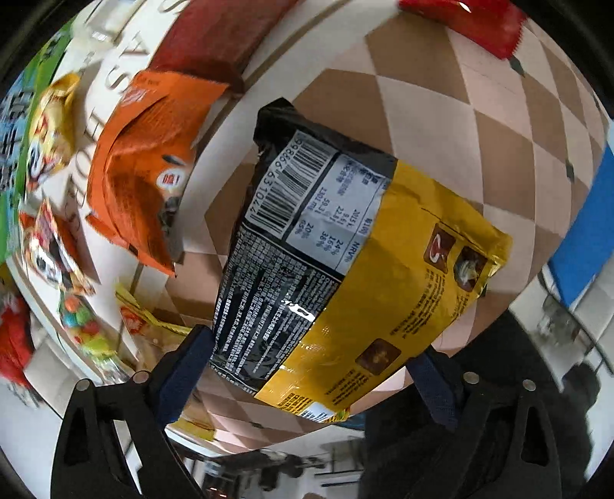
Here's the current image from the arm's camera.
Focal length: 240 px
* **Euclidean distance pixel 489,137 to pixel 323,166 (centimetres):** 8
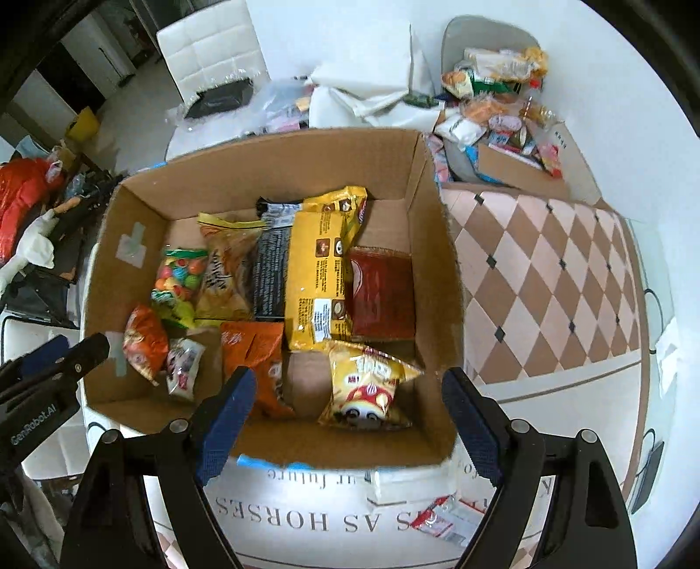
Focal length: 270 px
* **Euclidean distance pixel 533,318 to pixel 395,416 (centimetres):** 20
